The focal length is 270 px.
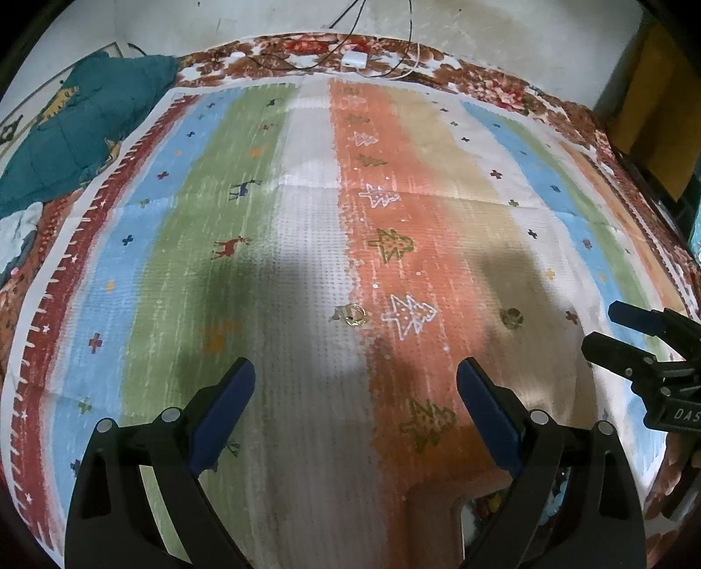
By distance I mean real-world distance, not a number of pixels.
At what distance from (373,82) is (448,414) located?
651mm

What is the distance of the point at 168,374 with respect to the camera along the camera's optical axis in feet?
0.50

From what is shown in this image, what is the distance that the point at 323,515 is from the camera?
0.392ft

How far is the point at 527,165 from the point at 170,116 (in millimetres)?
698

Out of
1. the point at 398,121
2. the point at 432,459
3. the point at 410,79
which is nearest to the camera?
the point at 432,459

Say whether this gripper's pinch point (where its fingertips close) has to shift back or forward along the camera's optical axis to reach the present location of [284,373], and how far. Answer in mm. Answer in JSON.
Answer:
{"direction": "forward", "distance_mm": 37}

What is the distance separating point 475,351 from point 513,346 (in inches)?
1.61

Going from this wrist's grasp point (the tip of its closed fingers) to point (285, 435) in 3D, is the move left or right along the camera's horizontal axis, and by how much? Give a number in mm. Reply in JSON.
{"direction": "left", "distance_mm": 43}

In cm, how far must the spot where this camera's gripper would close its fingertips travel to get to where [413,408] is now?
7.0

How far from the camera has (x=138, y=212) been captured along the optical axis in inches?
8.91

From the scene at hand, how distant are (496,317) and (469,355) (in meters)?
0.05

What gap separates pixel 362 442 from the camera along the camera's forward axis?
0.493ft

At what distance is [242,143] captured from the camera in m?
0.30

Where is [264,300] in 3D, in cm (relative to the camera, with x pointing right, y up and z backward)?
(-6.8, -0.9, -19.3)

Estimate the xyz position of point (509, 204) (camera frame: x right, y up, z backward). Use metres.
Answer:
(0.204, 0.113, -0.304)

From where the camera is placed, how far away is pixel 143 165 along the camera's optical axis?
10.77 inches

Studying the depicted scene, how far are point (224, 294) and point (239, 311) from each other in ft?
0.07

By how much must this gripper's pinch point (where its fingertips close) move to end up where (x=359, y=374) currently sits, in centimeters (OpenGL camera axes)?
(0.3, -2.2, -4.4)

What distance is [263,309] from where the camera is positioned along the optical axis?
0.19m

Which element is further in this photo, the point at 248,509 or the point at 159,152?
the point at 159,152

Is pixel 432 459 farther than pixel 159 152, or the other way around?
pixel 159 152

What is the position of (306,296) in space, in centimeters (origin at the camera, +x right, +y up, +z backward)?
(-3.6, -0.5, -20.0)

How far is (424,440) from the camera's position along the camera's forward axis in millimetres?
156

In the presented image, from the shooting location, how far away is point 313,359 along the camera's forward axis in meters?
0.17

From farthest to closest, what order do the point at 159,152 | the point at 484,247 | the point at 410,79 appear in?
1. the point at 410,79
2. the point at 159,152
3. the point at 484,247

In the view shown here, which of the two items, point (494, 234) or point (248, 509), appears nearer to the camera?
point (248, 509)

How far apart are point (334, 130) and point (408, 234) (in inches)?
8.52
